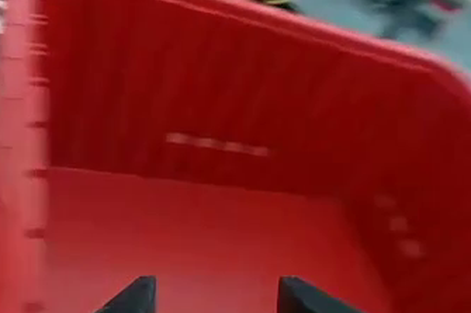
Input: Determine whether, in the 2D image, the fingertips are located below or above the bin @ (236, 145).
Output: below
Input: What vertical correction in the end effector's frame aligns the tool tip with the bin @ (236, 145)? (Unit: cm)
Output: 4.1 down
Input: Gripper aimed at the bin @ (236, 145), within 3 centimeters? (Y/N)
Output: N
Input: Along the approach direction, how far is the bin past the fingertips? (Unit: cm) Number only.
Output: 36.9
